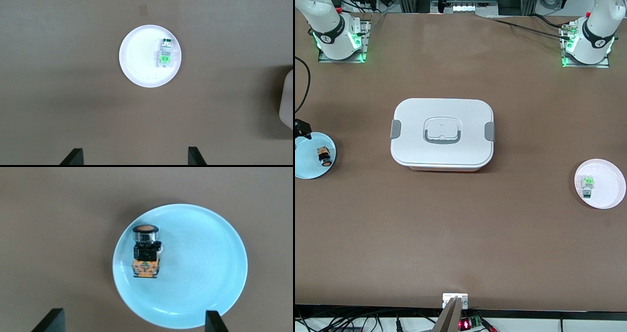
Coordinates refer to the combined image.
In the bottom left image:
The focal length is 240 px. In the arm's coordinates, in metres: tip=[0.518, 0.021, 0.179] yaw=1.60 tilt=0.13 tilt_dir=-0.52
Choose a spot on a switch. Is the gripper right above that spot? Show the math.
Switch: pixel (146, 252)
Where the gripper would land: (150, 249)
Offset right in the picture ≈ -0.006 m
Offset up in the picture ≈ -0.004 m
Picture right, in the arm's axes = (cos(yaw), sin(yaw)) = (cos(1.60), sin(1.60)) = (-0.029, 1.000)
Picture up, in the arm's axes = (-sin(yaw), cos(yaw)) = (-1.000, -0.029)
Move = offset right × picture right + offset up × picture up = -0.006 × (-0.029, 1.000) + (-0.004) × (-1.000, -0.029) = (0.004, -0.006) m
Goal = tip + move = (0.518, 0.021) + (0.004, -0.006) = (0.522, 0.015) m
Length of the move = √(0.004² + (-0.006)²) = 0.007 m
Lined up (within 0.02 m)? 0.007 < 0.02, so yes
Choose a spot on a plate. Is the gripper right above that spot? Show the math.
Plate: pixel (201, 277)
Where the gripper would land: (150, 249)
Offset right in the picture ≈ 0.071 m
Offset up in the picture ≈ -0.052 m
Picture right, in the arm's axes = (cos(yaw), sin(yaw)) = (cos(1.60), sin(1.60)) = (-0.029, 1.000)
Picture up, in the arm's axes = (-sin(yaw), cos(yaw)) = (-1.000, -0.029)
Move = offset right × picture right + offset up × picture up = 0.071 × (-0.029, 1.000) + (-0.052) × (-1.000, -0.029) = (0.050, 0.073) m
Goal = tip + move = (0.518, 0.021) + (0.050, 0.073) = (0.568, 0.094) m
Length of the move = √(0.050² + 0.073²) = 0.088 m
Lined up (within 0.02 m)? 0.088 ≥ 0.02, so no
